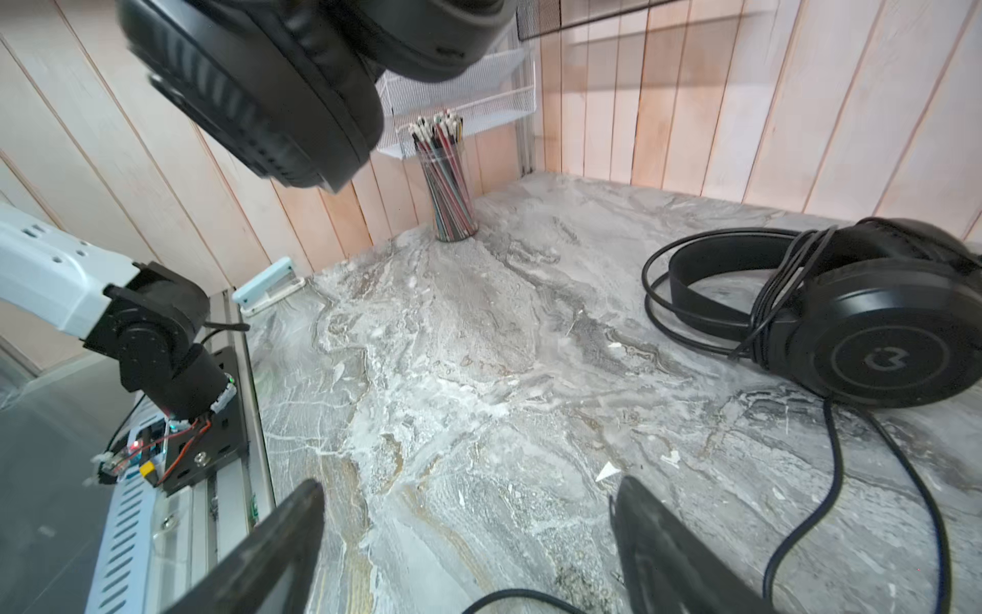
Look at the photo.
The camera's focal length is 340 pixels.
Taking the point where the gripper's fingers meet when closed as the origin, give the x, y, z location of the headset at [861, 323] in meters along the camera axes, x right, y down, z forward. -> (0.258, -0.037, 0.129)
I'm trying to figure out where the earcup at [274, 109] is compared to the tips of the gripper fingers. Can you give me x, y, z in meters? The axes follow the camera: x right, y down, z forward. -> (-0.063, -0.110, 0.020)
